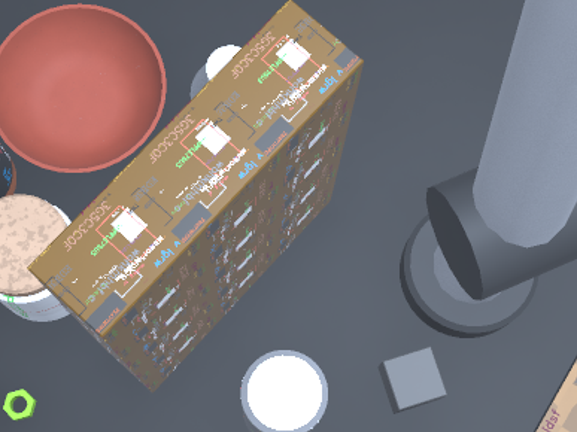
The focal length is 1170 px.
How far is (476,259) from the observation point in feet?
2.152

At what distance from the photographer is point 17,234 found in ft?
2.469

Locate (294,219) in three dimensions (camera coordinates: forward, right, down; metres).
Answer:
(0.792, 0.004, 0.003)

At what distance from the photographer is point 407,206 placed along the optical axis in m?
0.873

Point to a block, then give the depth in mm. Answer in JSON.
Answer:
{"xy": [412, 380], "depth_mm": 806}

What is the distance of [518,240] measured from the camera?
2.142ft

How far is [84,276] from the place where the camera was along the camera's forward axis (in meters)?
0.566

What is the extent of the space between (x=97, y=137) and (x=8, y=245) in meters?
0.151

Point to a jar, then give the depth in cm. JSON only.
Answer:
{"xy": [12, 251], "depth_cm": 75.0}

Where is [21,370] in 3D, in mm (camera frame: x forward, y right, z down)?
(836, -191, 111)

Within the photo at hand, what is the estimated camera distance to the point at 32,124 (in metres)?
0.871

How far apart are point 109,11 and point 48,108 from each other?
87 mm

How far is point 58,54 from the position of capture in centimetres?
88.5

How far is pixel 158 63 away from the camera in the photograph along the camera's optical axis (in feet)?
2.800
